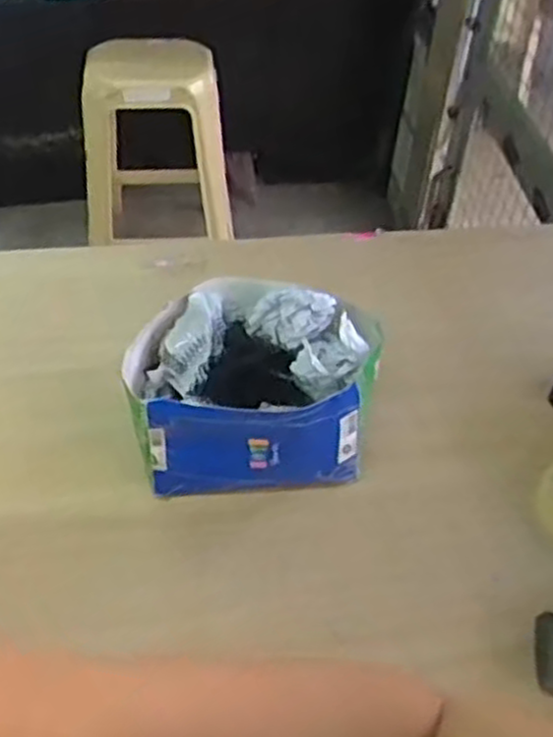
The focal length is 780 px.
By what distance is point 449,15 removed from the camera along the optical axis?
2136 mm

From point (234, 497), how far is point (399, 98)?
6.493 ft

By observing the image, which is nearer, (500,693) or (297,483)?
(500,693)

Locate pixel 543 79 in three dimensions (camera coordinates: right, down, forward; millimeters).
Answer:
(569, -618, 1694)

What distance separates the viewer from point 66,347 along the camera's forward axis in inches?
40.24

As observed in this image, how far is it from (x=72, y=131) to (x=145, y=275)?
68.27 inches

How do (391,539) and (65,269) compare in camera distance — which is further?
(65,269)

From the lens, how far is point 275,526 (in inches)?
31.97

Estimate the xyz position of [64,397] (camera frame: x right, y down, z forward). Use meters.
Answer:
(-0.273, 0.037, 0.993)

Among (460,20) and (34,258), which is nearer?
(34,258)

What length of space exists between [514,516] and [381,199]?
2050mm

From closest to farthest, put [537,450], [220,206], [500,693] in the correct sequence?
[500,693] < [537,450] < [220,206]

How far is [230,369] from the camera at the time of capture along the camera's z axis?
32.23 inches

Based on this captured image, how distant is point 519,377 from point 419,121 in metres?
1.57

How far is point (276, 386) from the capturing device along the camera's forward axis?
82.8 centimetres

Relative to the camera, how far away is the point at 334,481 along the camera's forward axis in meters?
0.84

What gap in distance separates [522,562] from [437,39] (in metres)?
1.83

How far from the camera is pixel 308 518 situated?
82.3cm

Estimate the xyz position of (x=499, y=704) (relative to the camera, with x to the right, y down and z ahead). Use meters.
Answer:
(0.212, 0.320, 0.738)

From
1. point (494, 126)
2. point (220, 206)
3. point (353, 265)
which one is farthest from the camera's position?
point (220, 206)

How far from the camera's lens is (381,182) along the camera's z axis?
2.71 m

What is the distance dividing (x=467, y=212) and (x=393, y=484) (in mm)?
1603

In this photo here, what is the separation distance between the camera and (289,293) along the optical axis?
810 mm
